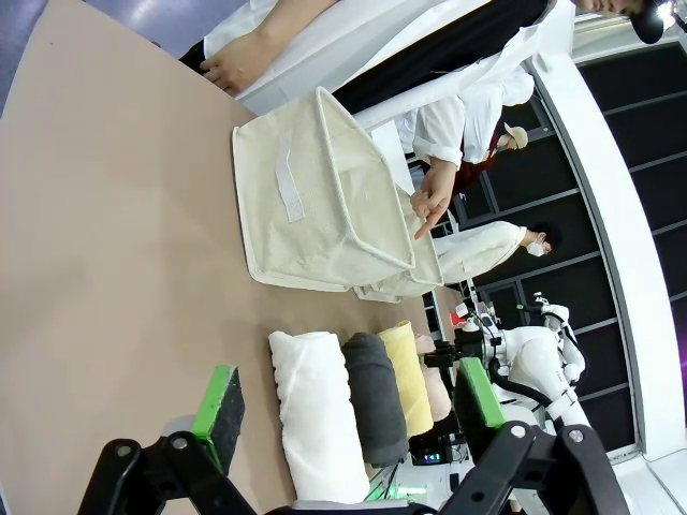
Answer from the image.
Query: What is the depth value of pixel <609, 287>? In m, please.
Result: About 3.40 meters.
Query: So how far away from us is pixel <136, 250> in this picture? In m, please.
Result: About 0.30 meters.
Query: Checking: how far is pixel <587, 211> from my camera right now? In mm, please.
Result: About 3489 millimeters.
